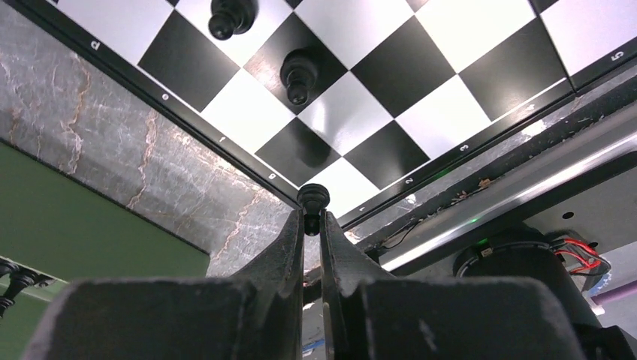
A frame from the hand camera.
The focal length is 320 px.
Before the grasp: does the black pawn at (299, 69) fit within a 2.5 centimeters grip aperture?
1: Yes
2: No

1

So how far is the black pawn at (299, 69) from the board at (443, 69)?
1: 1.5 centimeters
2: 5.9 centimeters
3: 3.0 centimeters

2

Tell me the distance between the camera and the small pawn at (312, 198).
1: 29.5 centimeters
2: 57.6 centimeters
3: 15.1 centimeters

3

